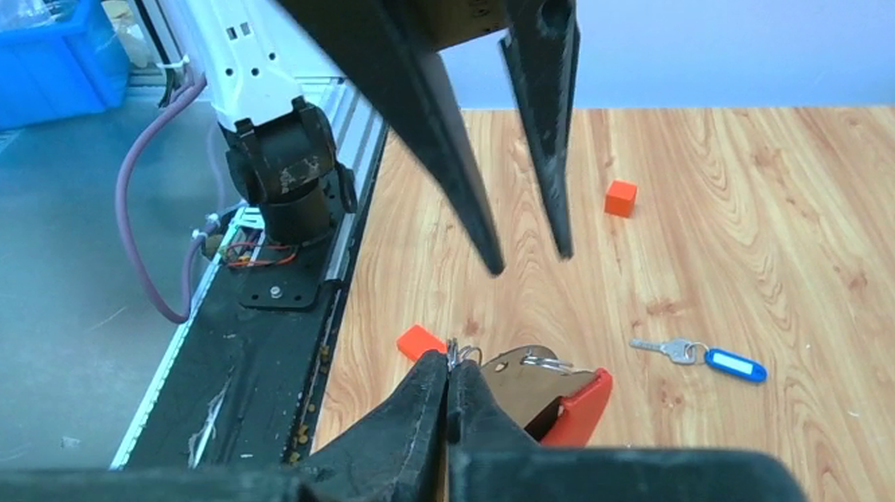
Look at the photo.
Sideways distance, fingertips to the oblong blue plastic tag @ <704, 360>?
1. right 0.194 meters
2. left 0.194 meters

1

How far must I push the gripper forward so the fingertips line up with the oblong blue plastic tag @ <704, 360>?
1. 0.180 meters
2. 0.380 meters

1

